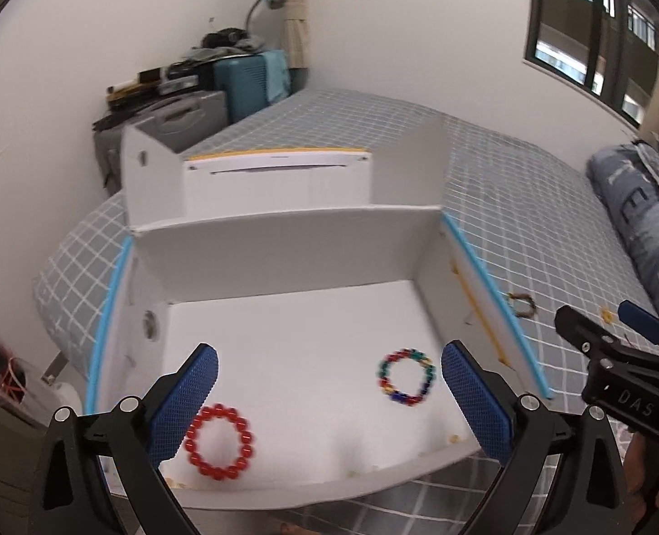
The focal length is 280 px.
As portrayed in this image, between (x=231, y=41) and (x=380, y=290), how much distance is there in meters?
1.091

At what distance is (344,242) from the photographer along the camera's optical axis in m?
0.294

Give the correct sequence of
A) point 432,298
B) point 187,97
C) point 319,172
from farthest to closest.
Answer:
point 187,97
point 319,172
point 432,298

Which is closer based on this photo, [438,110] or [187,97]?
[187,97]

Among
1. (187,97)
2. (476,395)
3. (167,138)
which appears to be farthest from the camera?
(187,97)

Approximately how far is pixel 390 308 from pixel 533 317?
9.35 inches

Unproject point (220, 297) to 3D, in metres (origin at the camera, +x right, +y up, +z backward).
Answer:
(-0.131, -0.036, -0.317)

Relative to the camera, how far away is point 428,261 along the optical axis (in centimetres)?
32.8

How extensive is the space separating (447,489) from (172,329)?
0.342 metres

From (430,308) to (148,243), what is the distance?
331 millimetres

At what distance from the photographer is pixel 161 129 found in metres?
0.628

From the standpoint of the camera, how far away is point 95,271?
32.5 cm

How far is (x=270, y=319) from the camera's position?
310 mm

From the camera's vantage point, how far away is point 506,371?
0.650 ft

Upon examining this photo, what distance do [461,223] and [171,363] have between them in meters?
0.538

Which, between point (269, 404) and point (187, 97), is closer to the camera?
point (269, 404)

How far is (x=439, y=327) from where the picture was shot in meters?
0.313

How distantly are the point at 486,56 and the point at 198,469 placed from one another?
1426 mm

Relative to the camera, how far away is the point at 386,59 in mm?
946

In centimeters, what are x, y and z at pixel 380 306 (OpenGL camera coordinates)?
(6.3, -4.7, -33.6)

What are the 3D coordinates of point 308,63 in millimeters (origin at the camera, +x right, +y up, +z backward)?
(-95, 950, -1043)

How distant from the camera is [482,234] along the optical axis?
0.490 m

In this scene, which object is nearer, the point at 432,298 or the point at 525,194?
the point at 432,298
